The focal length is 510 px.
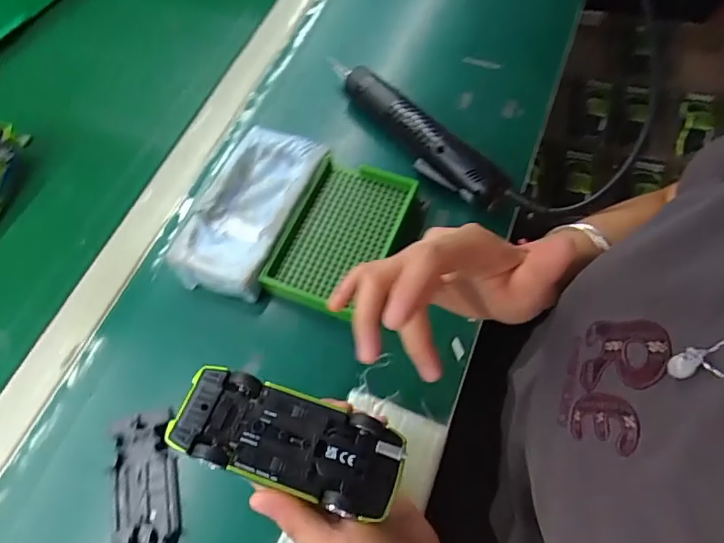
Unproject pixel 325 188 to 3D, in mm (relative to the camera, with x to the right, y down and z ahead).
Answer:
(-33, -76, 463)

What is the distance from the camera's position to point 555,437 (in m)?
0.271

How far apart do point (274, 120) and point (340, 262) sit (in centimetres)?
18.7

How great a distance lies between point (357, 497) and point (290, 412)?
0.195 ft

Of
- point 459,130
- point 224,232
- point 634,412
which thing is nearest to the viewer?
point 634,412

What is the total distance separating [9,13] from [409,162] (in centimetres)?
54.2

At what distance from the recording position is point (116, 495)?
1.198 feet

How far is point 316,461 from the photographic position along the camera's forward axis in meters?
0.279

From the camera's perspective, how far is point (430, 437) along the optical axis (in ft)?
1.230

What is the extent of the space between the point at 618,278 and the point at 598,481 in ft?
0.347

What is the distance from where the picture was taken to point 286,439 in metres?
0.283

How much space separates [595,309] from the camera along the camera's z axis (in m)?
0.280

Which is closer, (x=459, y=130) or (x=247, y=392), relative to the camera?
(x=247, y=392)

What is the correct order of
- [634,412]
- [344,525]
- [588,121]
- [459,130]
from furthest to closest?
[588,121] > [459,130] > [344,525] > [634,412]

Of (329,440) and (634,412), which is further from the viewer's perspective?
(329,440)

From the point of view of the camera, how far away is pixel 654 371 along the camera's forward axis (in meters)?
0.245

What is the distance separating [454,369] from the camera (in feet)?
1.299

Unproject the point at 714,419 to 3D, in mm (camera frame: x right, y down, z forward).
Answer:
(148, 62, 213)

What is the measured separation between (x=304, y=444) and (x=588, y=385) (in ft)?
0.516

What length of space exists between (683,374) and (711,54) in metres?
0.813

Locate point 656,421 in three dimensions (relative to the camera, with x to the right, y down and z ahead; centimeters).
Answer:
(13.5, 6.9, 23.2)

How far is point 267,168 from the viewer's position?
1.534 feet

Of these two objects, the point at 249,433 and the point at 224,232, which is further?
the point at 224,232
